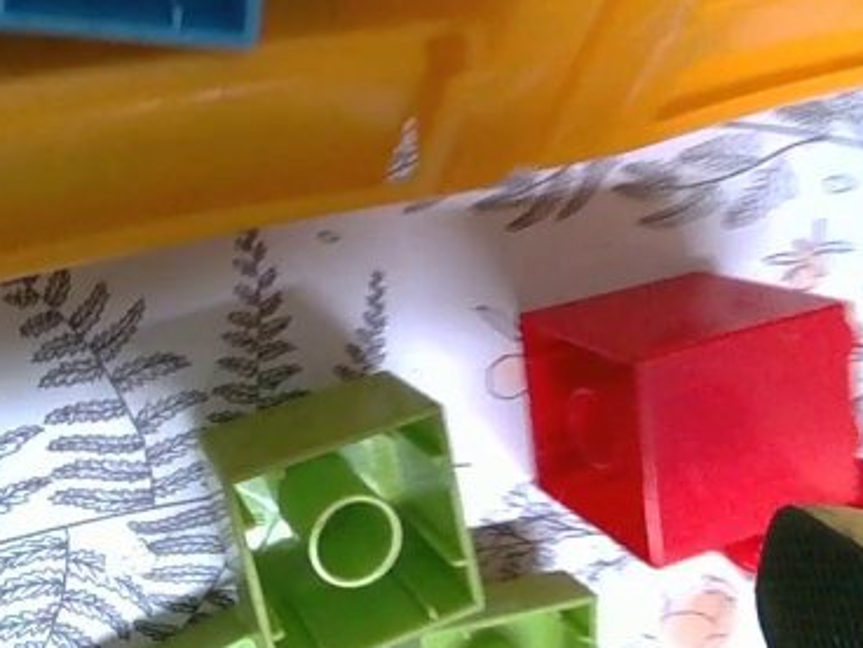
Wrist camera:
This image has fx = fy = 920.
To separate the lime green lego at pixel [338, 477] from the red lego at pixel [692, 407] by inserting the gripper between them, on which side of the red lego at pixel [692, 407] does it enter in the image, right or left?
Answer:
left
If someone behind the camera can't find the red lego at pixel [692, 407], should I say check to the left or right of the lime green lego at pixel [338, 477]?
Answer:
right
